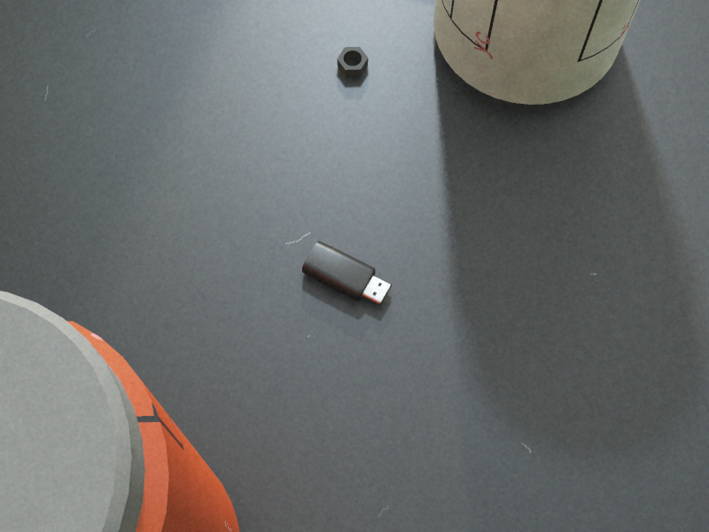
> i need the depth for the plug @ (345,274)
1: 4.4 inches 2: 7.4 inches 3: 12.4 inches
3: 12.4 inches
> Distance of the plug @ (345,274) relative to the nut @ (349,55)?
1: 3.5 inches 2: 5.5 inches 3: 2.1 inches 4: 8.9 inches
1: 3.5 inches
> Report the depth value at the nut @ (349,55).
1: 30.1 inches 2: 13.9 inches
2: 13.9 inches
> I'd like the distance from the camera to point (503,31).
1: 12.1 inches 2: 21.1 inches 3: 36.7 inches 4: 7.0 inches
1: 12.1 inches
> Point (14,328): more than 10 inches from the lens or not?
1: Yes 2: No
2: No
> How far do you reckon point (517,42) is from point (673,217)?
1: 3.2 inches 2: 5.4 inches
1: 3.2 inches
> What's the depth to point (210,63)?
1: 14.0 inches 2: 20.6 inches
1: 14.0 inches
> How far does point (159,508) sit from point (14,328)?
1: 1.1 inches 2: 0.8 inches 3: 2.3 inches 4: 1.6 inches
4: 1.6 inches
